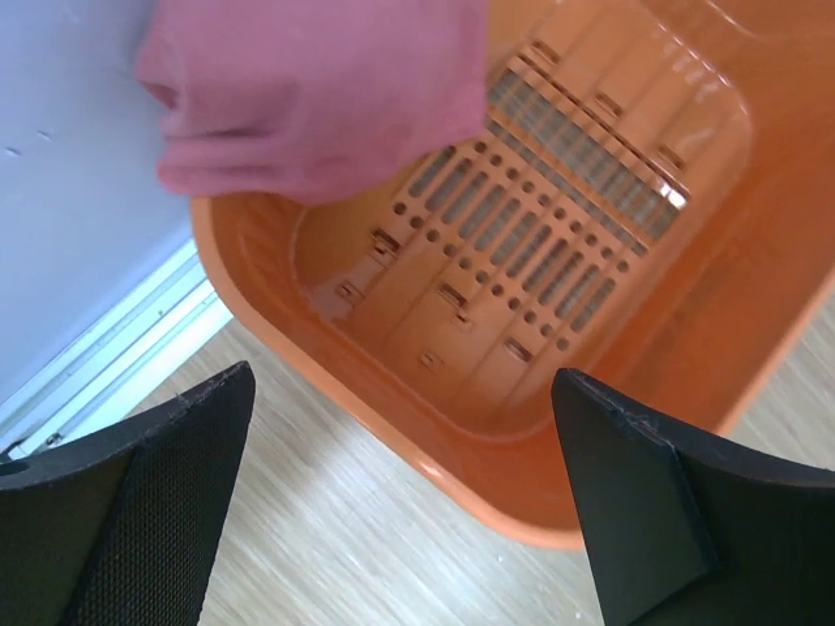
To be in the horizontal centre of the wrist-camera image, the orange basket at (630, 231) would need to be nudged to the left.
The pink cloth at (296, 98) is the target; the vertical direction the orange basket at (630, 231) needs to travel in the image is up.
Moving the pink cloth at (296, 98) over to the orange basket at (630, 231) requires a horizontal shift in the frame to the right.
